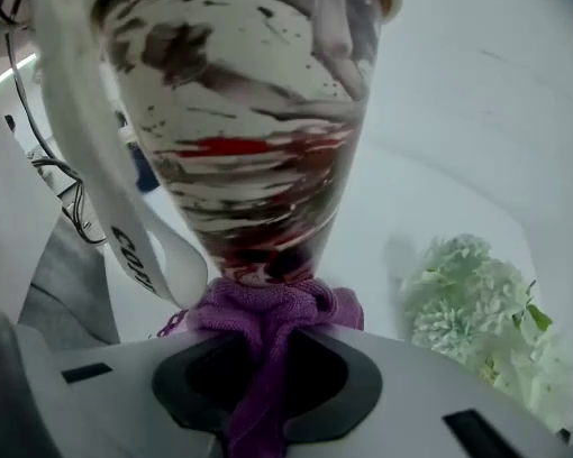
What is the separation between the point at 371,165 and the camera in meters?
0.34

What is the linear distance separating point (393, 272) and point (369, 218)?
90 millimetres

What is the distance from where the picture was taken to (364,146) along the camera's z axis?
382mm

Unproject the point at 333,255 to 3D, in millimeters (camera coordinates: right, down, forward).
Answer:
(62, 35, 219)

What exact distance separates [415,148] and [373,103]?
16.1 cm

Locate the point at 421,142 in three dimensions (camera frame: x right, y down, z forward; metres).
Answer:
(0.345, -0.221, 0.342)

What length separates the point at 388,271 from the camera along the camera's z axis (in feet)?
0.66

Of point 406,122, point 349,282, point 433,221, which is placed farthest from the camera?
point 406,122

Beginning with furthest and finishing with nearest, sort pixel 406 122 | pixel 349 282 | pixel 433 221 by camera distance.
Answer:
pixel 406 122, pixel 433 221, pixel 349 282

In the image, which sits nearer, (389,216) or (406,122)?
(389,216)

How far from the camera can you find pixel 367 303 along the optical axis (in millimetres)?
182

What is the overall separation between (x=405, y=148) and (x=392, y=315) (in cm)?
42.2

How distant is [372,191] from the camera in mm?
292

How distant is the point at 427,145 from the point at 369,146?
0.508ft

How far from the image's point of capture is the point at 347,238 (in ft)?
0.76

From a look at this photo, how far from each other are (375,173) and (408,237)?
16.1 centimetres

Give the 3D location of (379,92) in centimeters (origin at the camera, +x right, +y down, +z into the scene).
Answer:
(24.4, -35.4, 34.4)

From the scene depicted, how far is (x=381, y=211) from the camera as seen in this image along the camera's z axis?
0.26m

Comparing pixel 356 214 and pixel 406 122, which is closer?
pixel 356 214

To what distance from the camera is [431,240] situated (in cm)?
21.5

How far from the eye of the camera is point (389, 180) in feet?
1.02

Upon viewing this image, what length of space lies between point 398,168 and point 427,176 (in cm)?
7.7
